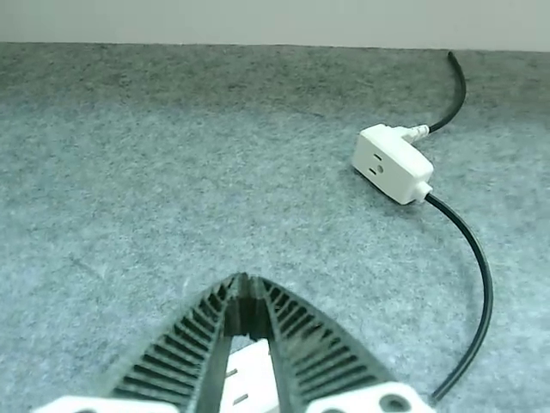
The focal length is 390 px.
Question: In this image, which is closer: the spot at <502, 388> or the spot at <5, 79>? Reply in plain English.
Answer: That would be the spot at <502, 388>.

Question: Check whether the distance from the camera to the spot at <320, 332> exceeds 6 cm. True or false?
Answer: True

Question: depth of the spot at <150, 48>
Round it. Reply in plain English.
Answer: It's about 49 cm away.

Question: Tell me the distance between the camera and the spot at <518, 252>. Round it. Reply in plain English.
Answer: 27 cm or so.

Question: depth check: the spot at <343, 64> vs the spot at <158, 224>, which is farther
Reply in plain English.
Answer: The spot at <343, 64>, it's more distant.

